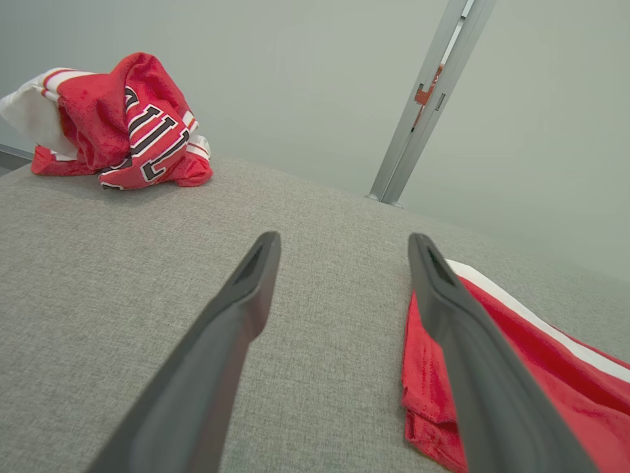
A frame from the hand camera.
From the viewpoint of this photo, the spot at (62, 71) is 243 millimeters away.
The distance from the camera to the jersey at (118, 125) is 267 millimeters.
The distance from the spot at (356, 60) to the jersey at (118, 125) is 491 millimeters.
